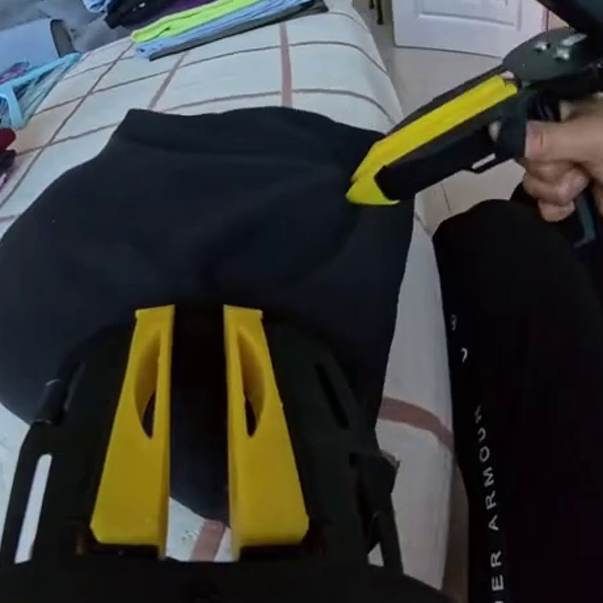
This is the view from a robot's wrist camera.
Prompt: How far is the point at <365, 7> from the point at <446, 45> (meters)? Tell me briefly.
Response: The distance is about 1.08 m.

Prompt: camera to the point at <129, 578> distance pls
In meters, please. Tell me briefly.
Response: Maybe 0.04 m.

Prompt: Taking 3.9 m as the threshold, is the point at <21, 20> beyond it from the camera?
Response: No

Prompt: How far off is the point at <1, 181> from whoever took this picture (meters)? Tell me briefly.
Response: About 0.48 m from the camera.

